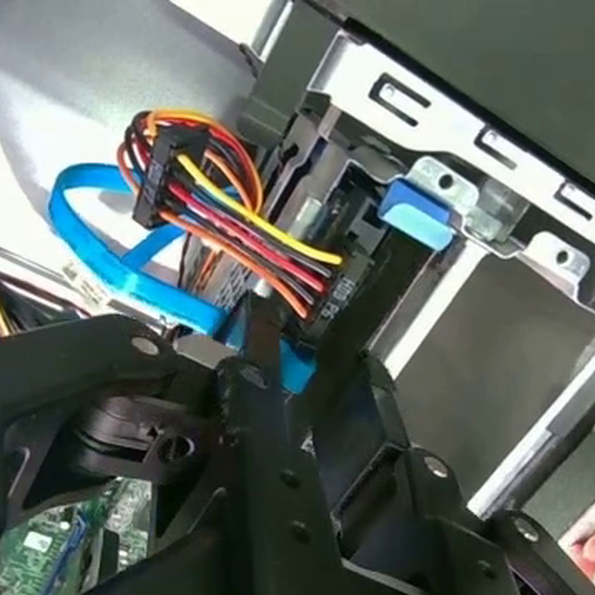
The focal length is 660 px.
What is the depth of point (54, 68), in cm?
26.9
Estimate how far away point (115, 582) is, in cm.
7.5
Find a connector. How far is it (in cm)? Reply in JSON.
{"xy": [178, 140], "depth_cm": 14.9}
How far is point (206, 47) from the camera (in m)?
0.272
